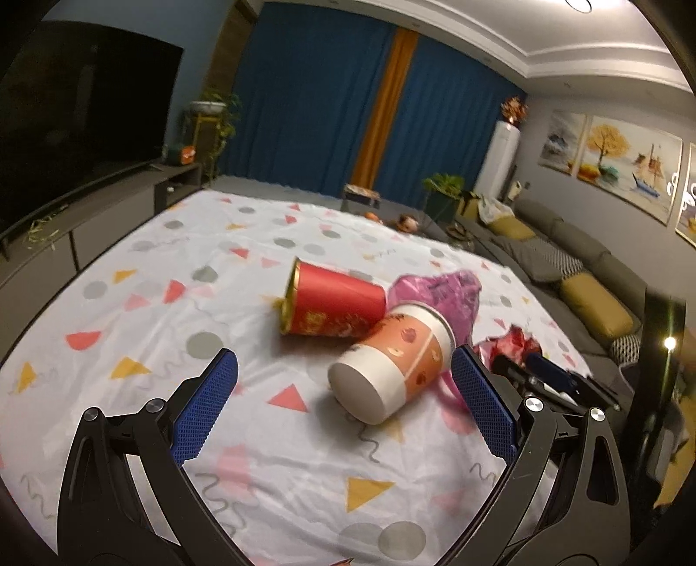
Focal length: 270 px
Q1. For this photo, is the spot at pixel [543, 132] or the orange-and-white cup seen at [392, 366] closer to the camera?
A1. The orange-and-white cup seen at [392, 366]

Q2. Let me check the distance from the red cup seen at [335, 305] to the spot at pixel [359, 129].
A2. 3.1 meters

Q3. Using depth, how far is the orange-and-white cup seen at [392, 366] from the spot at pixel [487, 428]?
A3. 0.1 meters

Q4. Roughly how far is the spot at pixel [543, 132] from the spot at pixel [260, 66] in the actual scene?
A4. 3.5 meters

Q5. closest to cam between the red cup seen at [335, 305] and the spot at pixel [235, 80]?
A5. The red cup seen at [335, 305]

